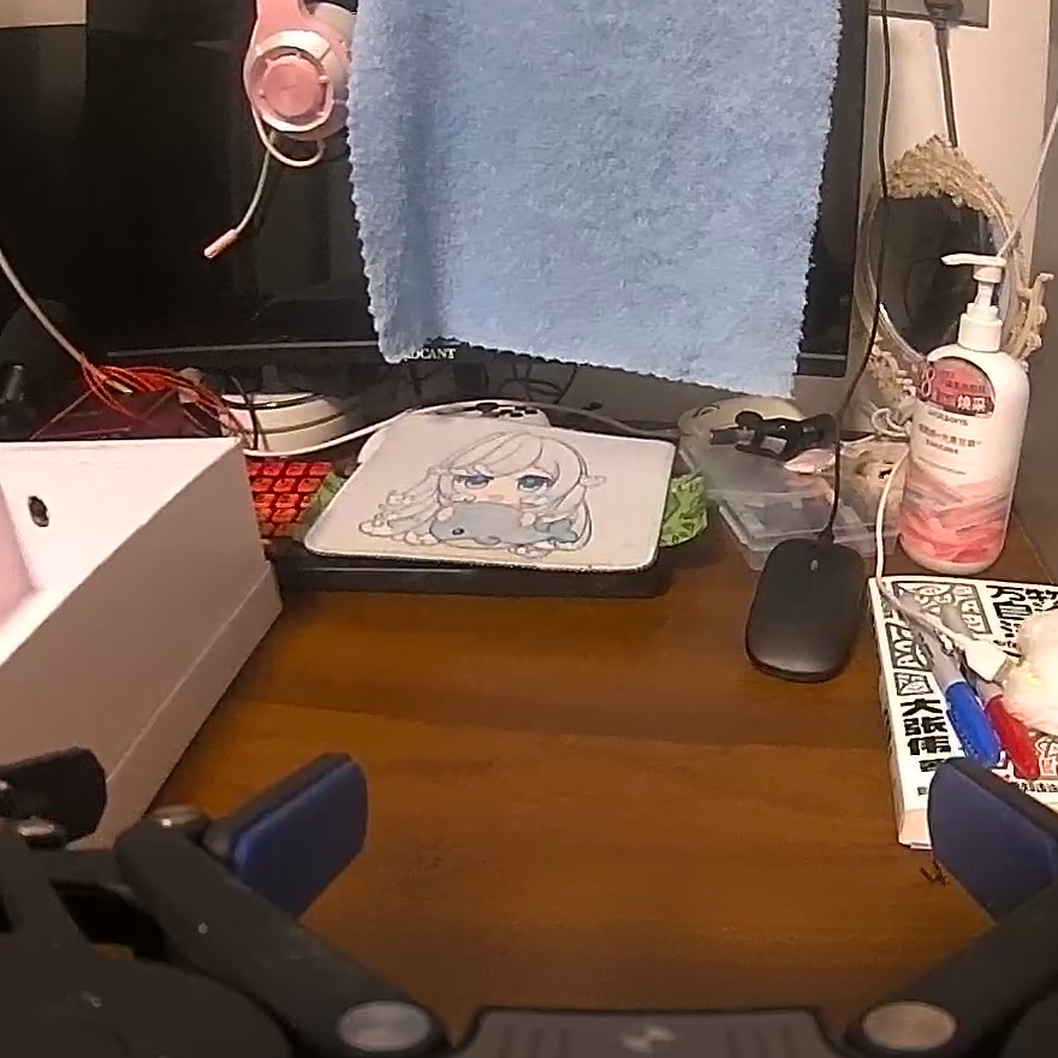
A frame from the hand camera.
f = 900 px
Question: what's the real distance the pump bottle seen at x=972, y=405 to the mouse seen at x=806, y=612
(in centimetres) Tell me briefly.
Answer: Approximately 15.9 cm.

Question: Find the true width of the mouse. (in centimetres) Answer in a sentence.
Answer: My estimate is 6.0 cm.

